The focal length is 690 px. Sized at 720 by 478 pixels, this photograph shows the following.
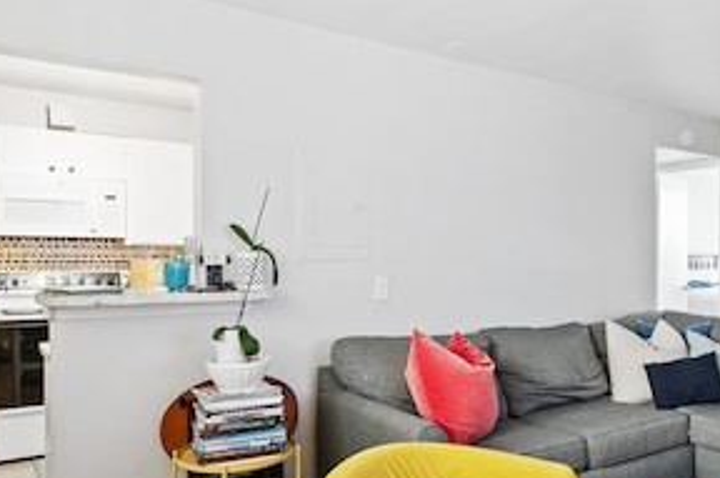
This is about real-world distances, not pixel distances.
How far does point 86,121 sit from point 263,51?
2.62m

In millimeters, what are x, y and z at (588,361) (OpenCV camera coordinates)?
(1380, 735, 3908)

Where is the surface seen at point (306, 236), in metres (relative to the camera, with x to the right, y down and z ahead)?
(-0.24, 0.00, 3.58)

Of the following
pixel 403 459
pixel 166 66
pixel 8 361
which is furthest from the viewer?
pixel 8 361

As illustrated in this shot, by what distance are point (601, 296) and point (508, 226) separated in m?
0.99

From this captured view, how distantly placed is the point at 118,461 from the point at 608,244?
3.33 m

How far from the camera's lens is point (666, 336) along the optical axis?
401 centimetres

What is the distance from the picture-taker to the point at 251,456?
2.84 meters

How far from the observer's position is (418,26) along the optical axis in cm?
357

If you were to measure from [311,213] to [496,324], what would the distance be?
139 centimetres

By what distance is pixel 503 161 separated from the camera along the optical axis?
4267mm

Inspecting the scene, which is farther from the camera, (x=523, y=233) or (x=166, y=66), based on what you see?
(x=523, y=233)

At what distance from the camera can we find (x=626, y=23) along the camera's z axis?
11.1 ft

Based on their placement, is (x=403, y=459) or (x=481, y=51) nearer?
(x=403, y=459)

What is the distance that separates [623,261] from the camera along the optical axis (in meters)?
4.76

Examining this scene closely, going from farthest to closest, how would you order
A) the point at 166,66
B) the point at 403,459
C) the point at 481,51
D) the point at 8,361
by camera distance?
the point at 8,361
the point at 481,51
the point at 166,66
the point at 403,459

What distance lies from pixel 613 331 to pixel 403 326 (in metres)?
1.32

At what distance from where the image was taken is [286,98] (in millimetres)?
3592

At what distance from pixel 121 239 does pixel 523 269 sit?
3.14 metres

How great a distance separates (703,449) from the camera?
3359 millimetres

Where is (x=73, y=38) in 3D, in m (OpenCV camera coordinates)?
(-1.12, -0.80, 3.16)

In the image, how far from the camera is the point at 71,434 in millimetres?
3075
